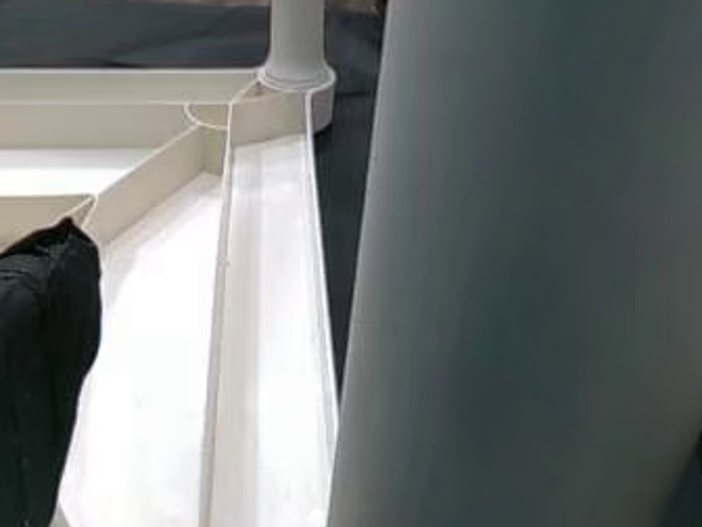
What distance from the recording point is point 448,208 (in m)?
0.063

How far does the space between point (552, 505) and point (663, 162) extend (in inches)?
1.33

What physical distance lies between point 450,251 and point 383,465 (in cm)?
2.4

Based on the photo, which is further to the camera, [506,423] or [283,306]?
[283,306]

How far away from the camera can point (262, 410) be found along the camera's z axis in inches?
13.81

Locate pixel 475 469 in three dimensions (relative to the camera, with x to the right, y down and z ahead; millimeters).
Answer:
(10, 17, 75)

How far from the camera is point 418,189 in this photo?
64mm

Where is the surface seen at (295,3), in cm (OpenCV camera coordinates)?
(-3.5, -16.6, 52.0)

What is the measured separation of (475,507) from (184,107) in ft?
1.575

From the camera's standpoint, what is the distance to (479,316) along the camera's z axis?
0.066 meters

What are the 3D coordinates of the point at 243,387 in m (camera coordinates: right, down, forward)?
(-0.046, 0.051, 0.360)

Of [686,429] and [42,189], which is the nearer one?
[686,429]

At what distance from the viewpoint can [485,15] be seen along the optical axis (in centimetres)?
5.4

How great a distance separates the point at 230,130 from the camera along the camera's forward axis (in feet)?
1.704

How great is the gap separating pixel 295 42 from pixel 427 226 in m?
0.491

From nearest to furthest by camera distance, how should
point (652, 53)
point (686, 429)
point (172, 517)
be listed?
point (652, 53)
point (686, 429)
point (172, 517)

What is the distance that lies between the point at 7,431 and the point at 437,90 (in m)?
0.048

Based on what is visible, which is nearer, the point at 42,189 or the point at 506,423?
the point at 506,423

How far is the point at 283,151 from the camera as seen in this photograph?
516 mm

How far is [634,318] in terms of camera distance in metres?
0.065

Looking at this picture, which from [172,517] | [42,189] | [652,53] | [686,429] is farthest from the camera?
[42,189]

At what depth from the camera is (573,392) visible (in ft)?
0.225
